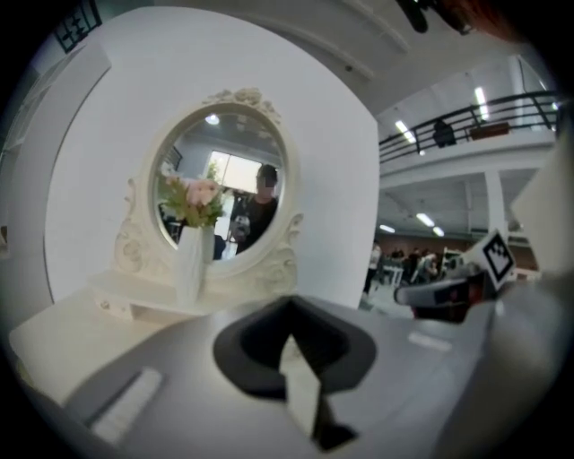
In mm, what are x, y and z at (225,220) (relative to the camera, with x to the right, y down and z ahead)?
(-226, -36, 464)

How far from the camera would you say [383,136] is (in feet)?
10.245

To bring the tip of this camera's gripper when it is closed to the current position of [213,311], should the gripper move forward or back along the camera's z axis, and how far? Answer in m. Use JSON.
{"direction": "forward", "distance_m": 0.191}

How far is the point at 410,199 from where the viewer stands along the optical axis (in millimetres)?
2677

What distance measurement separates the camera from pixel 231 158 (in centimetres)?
44.2

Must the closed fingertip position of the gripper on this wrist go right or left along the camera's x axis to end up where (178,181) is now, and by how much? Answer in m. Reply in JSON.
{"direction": "left", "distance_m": 0.257}

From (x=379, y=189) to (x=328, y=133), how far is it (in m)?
2.615

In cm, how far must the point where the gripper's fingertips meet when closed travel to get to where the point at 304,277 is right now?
46.7

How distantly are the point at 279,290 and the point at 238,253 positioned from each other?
19.9 centimetres

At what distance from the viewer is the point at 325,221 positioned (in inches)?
22.57

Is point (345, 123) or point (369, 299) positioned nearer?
point (345, 123)

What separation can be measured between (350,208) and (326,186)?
0.576ft

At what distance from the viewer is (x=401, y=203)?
3.030 meters

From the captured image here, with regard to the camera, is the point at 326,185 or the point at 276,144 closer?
the point at 276,144

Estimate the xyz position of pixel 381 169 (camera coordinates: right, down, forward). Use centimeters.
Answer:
(197.3, -126.7, 237.6)

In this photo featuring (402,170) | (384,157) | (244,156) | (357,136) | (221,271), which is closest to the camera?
(221,271)

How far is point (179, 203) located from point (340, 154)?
682 millimetres

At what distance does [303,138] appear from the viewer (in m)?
0.515

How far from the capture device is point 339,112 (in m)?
0.590

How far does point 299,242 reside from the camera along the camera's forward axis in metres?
0.531

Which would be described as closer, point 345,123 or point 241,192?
point 241,192

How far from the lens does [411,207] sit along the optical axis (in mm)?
3003

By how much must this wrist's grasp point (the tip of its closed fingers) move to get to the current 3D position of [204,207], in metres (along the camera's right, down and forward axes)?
(-0.204, -0.106, 0.176)

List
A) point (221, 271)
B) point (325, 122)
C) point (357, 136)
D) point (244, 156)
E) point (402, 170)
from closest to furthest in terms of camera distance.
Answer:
1. point (221, 271)
2. point (244, 156)
3. point (325, 122)
4. point (357, 136)
5. point (402, 170)

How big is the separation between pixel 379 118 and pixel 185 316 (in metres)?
5.104

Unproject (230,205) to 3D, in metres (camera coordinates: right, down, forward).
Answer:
(-0.209, -0.088, 0.464)

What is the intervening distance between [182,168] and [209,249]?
1.003ft
